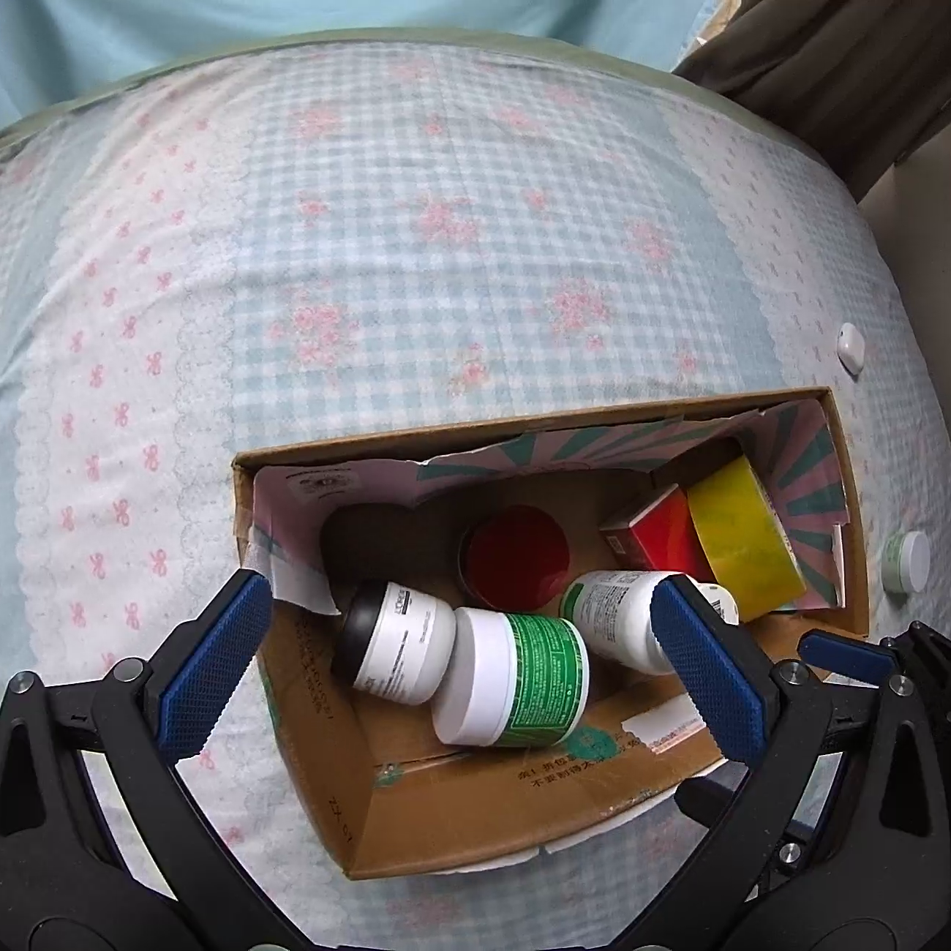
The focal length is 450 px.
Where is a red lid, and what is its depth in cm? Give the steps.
Position in the image: (518, 559)
Opposite edges: (515, 505), (515, 611)
Size in the image = 611 - 505 = 106 px
Real size ≈ 5.1 cm
Depth = focal length * real size / size in the image = 450 * 5.1 / 106 = 21.7 cm
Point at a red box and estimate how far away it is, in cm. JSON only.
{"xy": [652, 533], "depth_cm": 22.4}
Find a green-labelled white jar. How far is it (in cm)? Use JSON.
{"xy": [523, 677], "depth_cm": 16.9}
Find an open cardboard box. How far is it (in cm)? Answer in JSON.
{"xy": [463, 819], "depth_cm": 14.5}
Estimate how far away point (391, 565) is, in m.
0.228
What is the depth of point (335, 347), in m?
0.251
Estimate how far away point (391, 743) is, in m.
0.207
